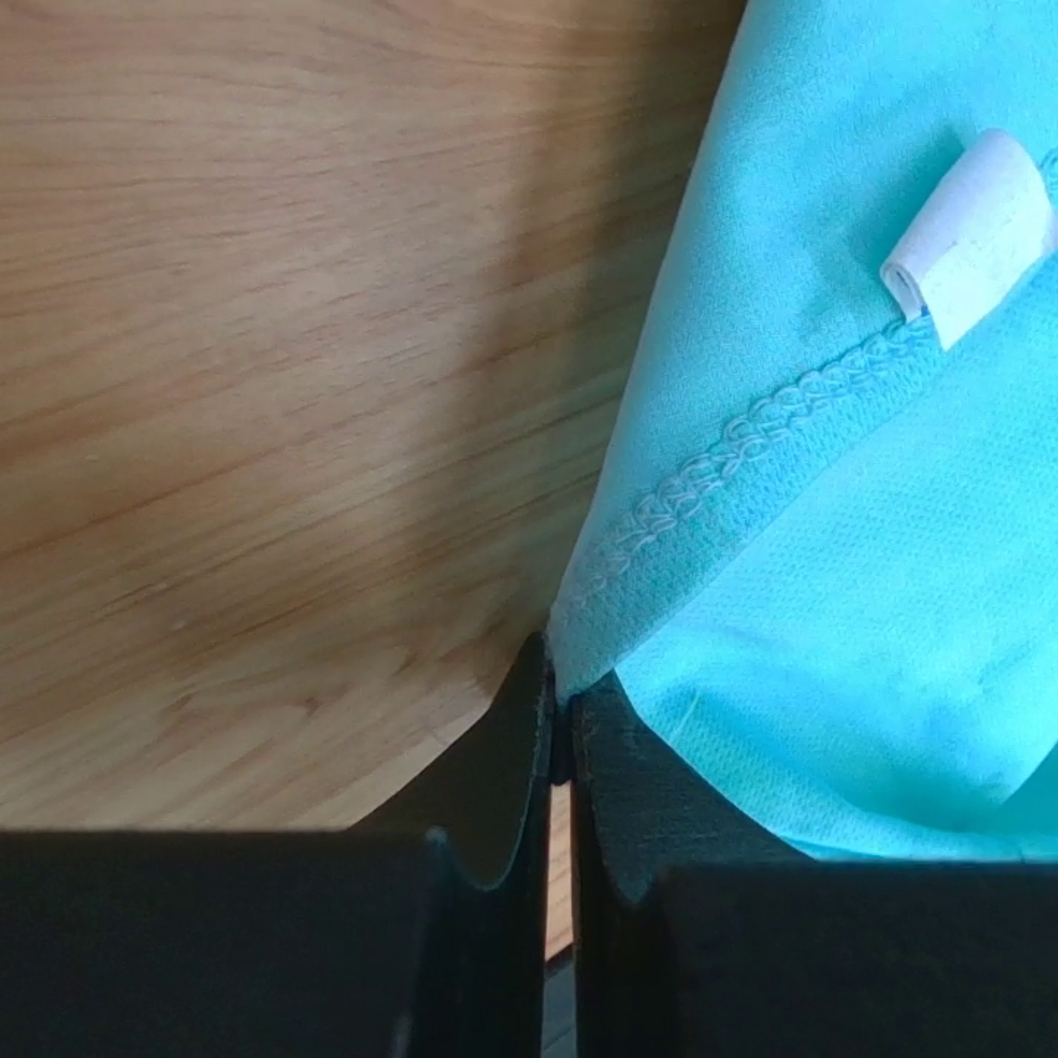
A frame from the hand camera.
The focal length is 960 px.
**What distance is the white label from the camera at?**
12.1 centimeters

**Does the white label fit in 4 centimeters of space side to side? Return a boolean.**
true

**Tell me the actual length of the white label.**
2.4 centimeters

